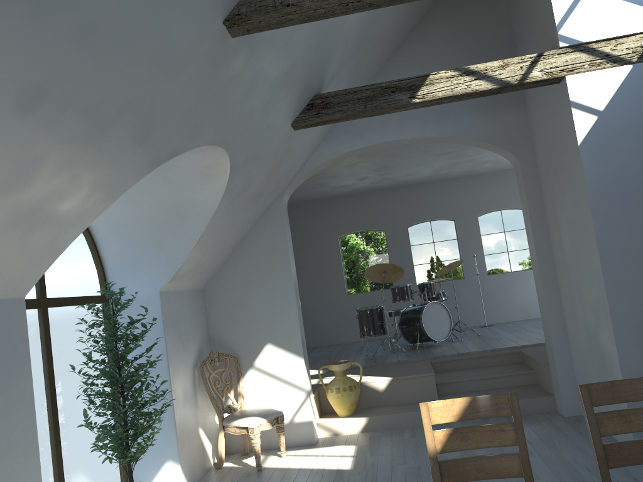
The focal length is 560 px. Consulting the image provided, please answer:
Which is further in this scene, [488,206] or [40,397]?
[488,206]

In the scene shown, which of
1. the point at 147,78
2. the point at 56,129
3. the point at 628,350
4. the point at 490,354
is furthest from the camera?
the point at 490,354

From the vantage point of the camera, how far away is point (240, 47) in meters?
3.30

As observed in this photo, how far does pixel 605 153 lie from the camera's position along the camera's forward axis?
455cm

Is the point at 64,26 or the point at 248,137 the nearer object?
the point at 64,26

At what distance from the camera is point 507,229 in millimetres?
10953

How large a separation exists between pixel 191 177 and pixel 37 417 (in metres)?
2.09

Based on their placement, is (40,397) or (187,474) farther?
(187,474)

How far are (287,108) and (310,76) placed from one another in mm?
316

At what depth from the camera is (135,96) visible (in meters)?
2.78

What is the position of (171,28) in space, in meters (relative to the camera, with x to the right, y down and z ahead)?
(-0.71, -1.01, 2.66)

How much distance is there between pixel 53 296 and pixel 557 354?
4.75 metres

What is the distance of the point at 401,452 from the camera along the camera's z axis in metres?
5.24

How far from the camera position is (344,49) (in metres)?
4.76

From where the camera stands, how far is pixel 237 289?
6.18 meters

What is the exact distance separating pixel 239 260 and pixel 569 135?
3532 millimetres

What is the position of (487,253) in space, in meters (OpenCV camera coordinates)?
(3.27, 0.25, 10.96)

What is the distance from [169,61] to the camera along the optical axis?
111 inches

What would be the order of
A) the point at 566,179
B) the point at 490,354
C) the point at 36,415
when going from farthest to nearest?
1. the point at 490,354
2. the point at 566,179
3. the point at 36,415

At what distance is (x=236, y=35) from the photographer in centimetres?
314

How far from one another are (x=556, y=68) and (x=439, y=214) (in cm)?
644

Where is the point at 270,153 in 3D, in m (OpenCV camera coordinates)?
(-0.46, -0.79, 5.00)

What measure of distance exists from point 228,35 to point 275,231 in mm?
3233
